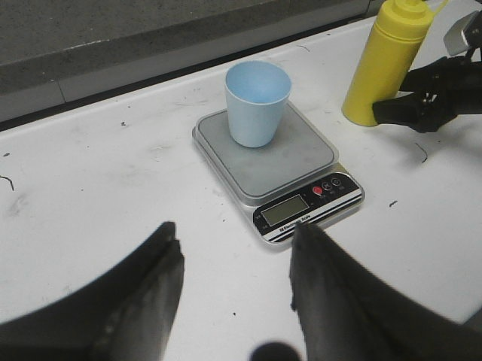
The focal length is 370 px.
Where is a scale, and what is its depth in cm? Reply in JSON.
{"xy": [287, 182], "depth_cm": 42.7}
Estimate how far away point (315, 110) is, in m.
0.56
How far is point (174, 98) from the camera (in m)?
0.56
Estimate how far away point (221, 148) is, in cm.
45.0
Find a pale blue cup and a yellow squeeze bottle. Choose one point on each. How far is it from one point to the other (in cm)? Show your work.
Pale blue cup: at (258, 86), depth ≈ 44.1 cm
Yellow squeeze bottle: at (402, 24), depth ≈ 42.4 cm
Difference in the image plane ≈ 17.5 cm
Depth difference = 44.1 - 42.4 = 1.7 cm
Total distance = √(difference in the image plane² + depth difference²) = √(17.5² + 1.7²) = 17.6 cm
